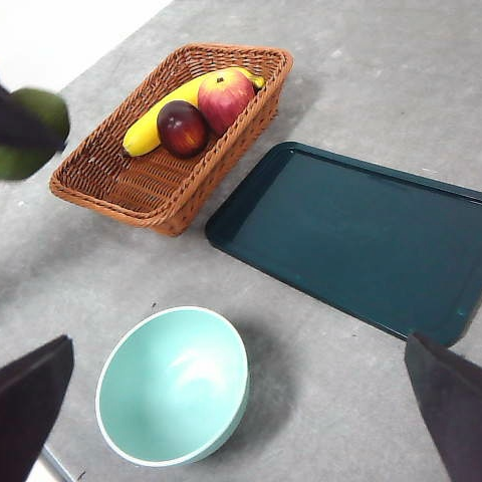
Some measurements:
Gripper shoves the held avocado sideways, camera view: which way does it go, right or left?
left
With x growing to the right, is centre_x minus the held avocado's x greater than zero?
yes
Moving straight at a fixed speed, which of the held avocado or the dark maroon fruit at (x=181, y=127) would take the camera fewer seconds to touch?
the held avocado
